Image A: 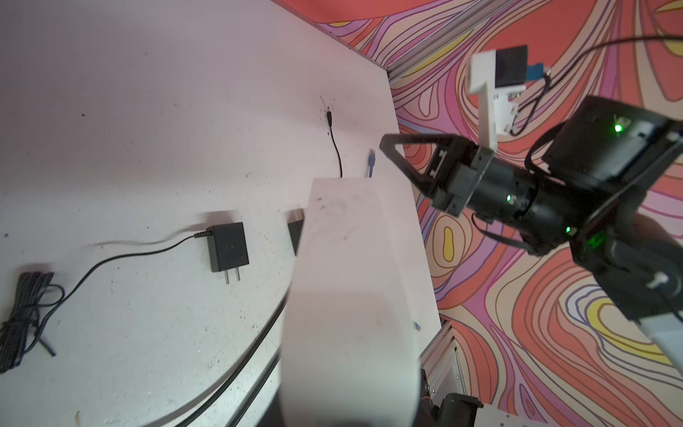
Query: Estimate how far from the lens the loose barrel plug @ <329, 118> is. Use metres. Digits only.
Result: 0.478
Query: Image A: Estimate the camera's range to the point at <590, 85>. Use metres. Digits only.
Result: 0.479
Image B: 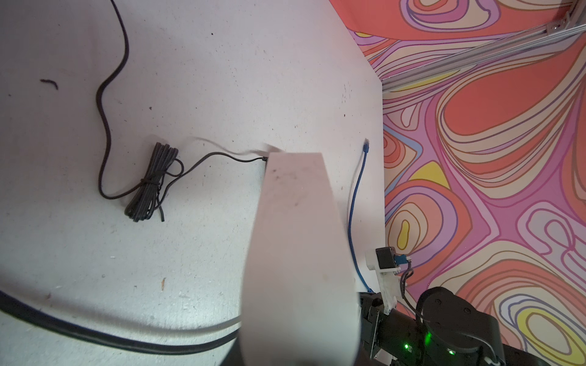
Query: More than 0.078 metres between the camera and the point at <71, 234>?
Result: Yes
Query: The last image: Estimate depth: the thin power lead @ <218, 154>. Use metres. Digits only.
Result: 0.226
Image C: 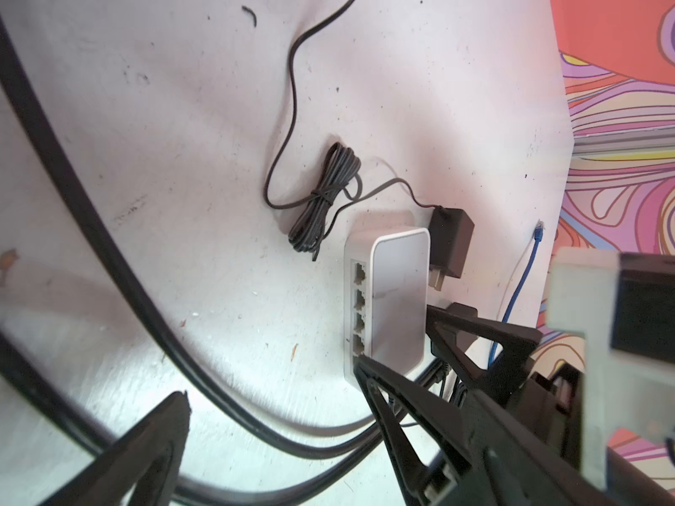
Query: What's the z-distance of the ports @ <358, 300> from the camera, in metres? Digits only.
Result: 0.186
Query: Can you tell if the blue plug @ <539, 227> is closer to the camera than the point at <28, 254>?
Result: No
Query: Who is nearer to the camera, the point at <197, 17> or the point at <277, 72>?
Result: point at <197, 17>
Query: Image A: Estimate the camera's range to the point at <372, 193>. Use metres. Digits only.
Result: 0.094
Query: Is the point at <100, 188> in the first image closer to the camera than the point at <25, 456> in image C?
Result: No
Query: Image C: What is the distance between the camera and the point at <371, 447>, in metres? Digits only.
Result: 0.229
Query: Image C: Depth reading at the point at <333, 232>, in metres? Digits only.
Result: 0.173
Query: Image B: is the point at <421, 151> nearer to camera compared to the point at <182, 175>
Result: No
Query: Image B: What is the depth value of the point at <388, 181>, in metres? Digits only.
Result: 0.755
